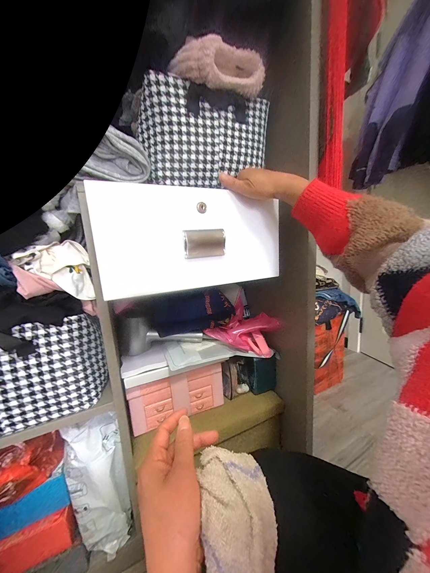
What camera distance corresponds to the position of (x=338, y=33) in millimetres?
355

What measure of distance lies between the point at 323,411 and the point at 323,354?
251mm

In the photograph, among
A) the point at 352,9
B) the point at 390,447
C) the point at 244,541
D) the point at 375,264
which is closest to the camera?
the point at 244,541

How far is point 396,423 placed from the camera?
187mm

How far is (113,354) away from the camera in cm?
41.2

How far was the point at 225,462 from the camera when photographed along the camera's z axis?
0.207 meters

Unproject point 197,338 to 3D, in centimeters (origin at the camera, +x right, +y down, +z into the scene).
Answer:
(-4.5, 13.8, 54.2)

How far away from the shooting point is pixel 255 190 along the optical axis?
36.1 centimetres

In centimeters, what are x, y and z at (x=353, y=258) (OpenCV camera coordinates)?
(21.8, -4.4, 32.2)

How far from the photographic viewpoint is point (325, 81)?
388mm

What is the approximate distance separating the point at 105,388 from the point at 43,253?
305 mm

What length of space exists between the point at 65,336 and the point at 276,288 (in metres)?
0.508

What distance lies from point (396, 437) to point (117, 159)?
532mm

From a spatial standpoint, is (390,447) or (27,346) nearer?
(390,447)

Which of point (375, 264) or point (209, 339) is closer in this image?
point (375, 264)

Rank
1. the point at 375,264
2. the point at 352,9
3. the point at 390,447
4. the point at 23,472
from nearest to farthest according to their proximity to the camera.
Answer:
the point at 390,447
the point at 375,264
the point at 352,9
the point at 23,472

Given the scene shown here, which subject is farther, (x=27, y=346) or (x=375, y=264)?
(x=27, y=346)

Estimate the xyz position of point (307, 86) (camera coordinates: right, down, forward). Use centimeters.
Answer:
(17.7, -38.4, 39.3)

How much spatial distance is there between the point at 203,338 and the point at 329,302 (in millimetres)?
706

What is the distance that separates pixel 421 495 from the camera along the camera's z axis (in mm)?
164

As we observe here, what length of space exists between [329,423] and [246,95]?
115.7 cm

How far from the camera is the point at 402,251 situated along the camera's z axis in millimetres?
253

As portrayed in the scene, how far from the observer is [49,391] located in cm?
37.7
